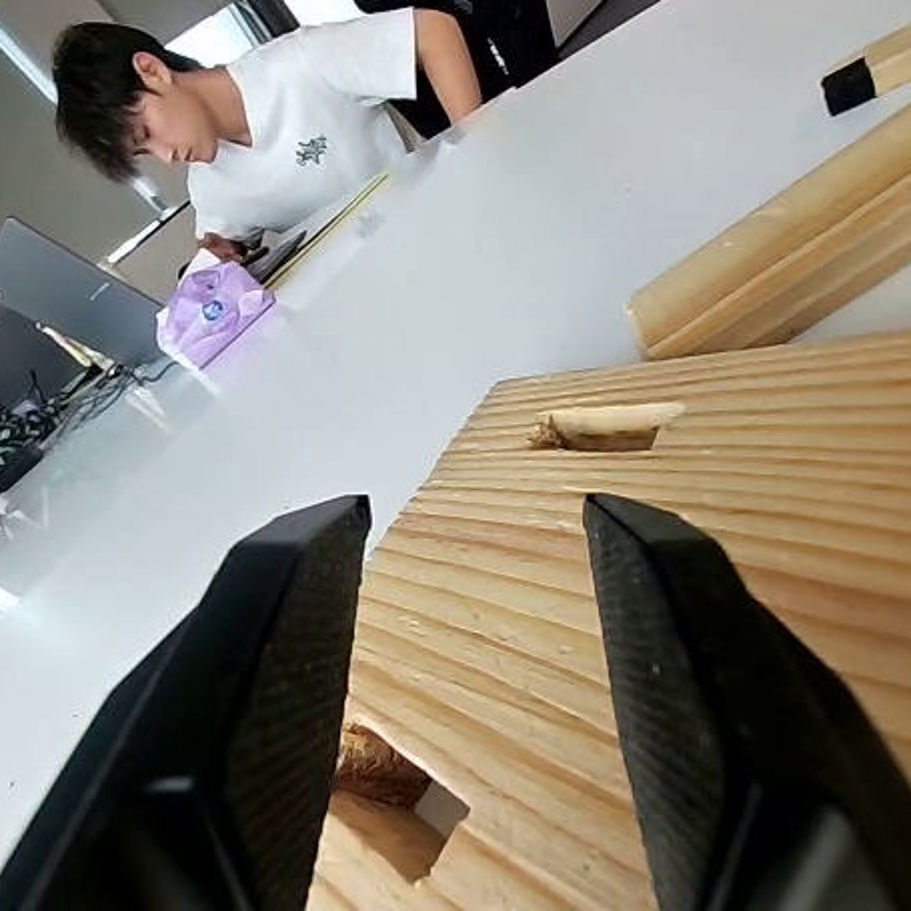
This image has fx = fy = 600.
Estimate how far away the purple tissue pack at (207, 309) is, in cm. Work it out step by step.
True size ≈ 12.4 cm
Endpoints: (166, 352), (246, 271)
Size in pixels = √((246 − 166)² + (352 − 271)²) = 114 px
Distance = focal length × true size / size in pixels = 600 × 12.4 / 114 = 65.3 cm
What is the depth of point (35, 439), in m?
1.11
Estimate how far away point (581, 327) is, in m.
0.23
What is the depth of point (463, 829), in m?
0.09
